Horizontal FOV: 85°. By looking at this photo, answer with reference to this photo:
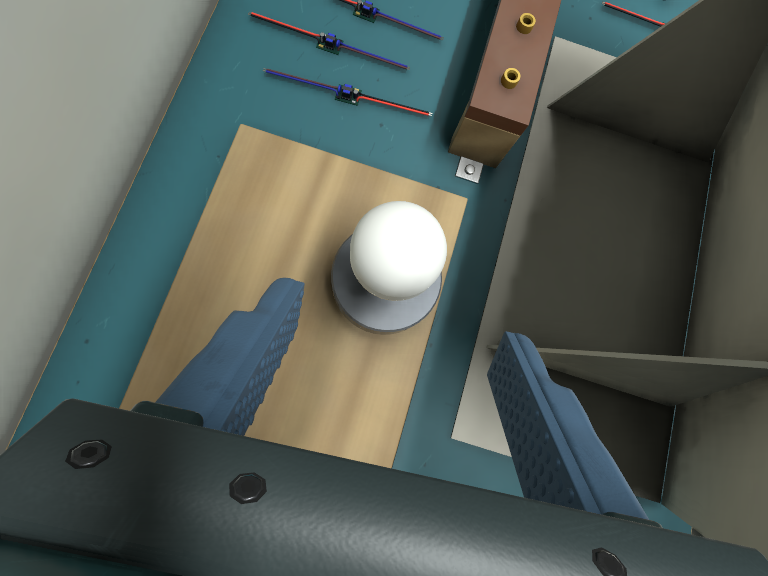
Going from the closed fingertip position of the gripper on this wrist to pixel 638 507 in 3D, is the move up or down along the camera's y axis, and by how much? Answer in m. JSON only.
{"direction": "down", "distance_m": 0.030}

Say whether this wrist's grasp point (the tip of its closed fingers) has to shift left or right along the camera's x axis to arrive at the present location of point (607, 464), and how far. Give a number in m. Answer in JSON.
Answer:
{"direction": "right", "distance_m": 0.046}

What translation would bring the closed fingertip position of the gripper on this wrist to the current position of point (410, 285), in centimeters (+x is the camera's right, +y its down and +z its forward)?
(1.0, -1.7, 8.9)

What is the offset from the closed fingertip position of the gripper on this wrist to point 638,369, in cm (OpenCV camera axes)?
(15.4, 3.6, 10.9)

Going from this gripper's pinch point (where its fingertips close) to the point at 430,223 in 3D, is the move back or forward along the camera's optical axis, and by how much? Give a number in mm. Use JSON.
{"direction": "forward", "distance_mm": 89}

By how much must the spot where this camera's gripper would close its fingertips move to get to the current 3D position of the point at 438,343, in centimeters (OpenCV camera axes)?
(4.3, 3.4, 21.8)

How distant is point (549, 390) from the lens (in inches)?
4.64

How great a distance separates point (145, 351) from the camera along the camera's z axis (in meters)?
0.34

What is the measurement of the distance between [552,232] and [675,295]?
131mm

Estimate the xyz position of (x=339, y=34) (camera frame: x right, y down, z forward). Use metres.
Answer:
(-0.045, -0.255, 0.419)

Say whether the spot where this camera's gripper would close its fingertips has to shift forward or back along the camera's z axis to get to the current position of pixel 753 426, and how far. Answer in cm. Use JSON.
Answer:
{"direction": "forward", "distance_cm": 4.8}

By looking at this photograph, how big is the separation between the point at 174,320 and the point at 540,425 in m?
0.32

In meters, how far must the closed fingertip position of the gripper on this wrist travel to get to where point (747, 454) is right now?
0.19

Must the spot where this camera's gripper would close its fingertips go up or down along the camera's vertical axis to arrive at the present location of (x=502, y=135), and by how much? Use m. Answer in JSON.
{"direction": "up", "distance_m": 0.145}

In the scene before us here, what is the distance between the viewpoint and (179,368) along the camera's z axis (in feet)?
1.10

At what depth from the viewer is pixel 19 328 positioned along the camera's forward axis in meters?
0.31

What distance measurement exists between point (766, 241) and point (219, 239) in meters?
0.38

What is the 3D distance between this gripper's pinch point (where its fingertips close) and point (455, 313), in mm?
232

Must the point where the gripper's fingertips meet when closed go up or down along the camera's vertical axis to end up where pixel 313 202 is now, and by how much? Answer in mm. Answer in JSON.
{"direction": "up", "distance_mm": 91}

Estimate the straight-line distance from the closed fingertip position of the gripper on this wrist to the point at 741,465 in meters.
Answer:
0.19
